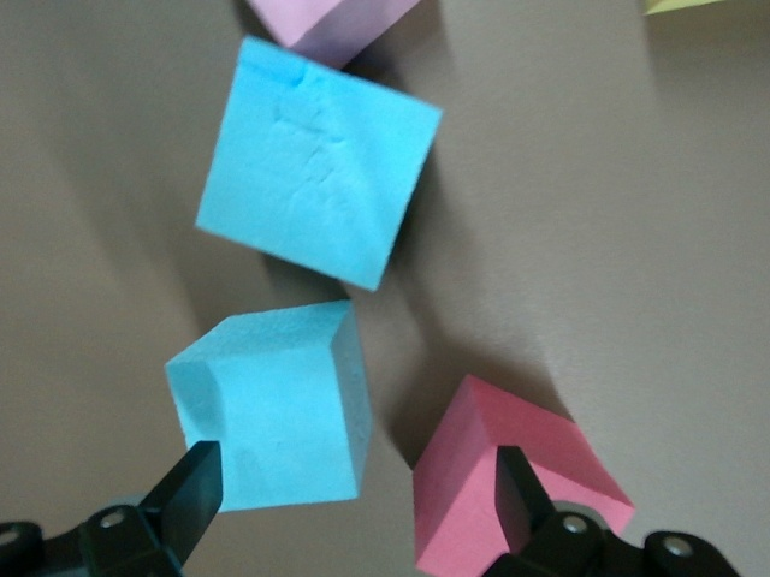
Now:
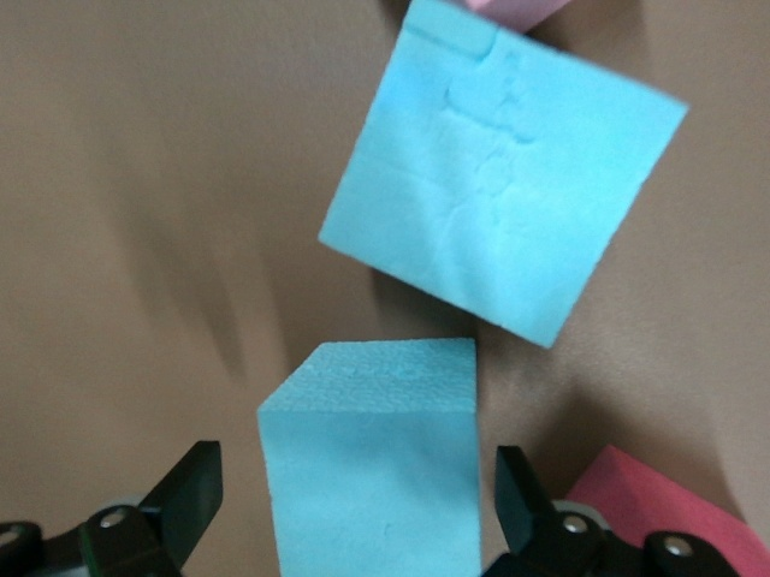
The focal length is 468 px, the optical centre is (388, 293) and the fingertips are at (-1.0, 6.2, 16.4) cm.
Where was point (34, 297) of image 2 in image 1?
out of view
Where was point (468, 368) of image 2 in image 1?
[337, 319]
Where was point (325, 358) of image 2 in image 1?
[227, 326]
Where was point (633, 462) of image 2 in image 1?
[487, 385]
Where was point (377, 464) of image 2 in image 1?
[264, 396]
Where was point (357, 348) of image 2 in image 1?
[256, 316]
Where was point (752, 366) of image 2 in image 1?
[561, 299]
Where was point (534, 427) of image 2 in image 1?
[409, 367]
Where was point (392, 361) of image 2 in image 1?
[281, 321]
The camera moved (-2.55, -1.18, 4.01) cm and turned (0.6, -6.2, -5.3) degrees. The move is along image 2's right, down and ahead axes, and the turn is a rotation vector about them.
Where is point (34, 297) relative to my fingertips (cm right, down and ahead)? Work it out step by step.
In image 1: out of view, so can't triangulate
Estimated depth ≈ 20.1 cm
Right of the camera ≈ -15.4 cm
Down from the camera ≈ 0.2 cm
From the fingertips = (right, down, depth) − fingertips = (-15.4, 0.2, 20.1) − (-1.0, 6.2, 16.4) = (-14.4, -6.0, 3.7) cm
Is that point where the fingertips would close? no
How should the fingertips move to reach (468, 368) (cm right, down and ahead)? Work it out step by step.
In image 1: (337, 319)
Lens distortion: small
Corrected for the turn = (337, 319) rotated by (-0.6, 6.2, 5.3) degrees = (385, 321)
Shift in x = 385 − 468 = -83 px
Pixels from centre = 385 − 388 = -3 px
Depth = (focal length × move right − pixels from centre × move ahead) / shift = (468 × (-2.55) − (-3) × 4.01) / (-83) = (-1193.4 − (-12.03)) / (-83) = -1181.37 / (-83) = 14.2 cm
Right of the camera = (x − centre x) × depth / focal length = (468 − 388) × 14.2 / 468 = 2.4 cm
Down from the camera = (y − centre y) × depth / focal length = (368 − 293) × 14.2 / 468 = 2.3 cm
From the fingertips = (right, down, depth) − fingertips = (2.4, 2.3, 14.2) − (-1.0, 6.2, 16.4) = (3.4, -3.9, -2.2) cm
Is that point where the fingertips would close? no
